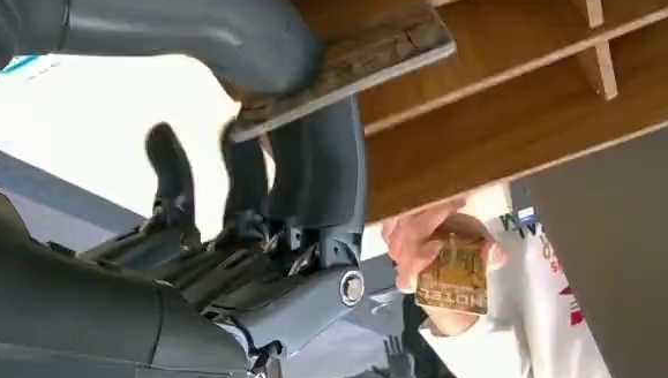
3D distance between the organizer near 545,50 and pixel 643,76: 4.0 cm
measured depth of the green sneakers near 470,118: Not in this picture
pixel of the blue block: No blue block in view
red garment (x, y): Red garment not found
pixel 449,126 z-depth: 18.2 cm
